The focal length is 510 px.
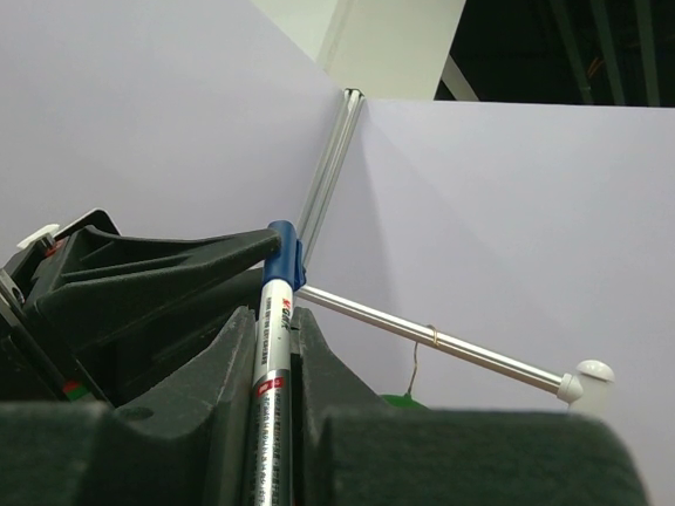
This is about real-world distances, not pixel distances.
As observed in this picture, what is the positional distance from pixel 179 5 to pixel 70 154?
0.252 metres

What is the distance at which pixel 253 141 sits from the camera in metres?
0.815

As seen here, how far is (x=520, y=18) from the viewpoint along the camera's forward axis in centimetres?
256.1

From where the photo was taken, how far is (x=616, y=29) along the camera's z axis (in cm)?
253.4

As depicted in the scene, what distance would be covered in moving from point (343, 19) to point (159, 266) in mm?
1276

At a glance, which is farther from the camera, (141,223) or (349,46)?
(349,46)

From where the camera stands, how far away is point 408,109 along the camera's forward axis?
36.01 inches

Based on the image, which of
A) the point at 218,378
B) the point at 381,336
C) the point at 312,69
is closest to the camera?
the point at 218,378

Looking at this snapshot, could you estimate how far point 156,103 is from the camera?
2.168ft

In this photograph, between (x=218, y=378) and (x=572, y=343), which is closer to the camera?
(x=218, y=378)

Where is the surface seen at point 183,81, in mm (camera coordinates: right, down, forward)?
(-216, -240, 687)

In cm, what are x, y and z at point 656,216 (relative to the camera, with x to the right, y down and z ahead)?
(40.3, -4.7, 67.1)

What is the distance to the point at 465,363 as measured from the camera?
2.436 feet

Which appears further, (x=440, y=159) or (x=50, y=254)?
(x=440, y=159)

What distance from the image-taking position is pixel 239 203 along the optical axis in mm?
818

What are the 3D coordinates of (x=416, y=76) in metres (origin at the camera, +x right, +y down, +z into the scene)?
(0.245, -0.555, 1.609)

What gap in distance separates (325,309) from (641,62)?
8.262 feet

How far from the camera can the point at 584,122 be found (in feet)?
2.454

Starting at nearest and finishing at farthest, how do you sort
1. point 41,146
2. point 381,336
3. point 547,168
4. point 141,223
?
point 41,146 < point 141,223 < point 547,168 < point 381,336

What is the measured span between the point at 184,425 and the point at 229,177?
2.475ft

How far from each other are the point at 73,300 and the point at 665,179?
731 mm

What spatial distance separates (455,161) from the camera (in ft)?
2.752

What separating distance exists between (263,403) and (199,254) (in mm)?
88
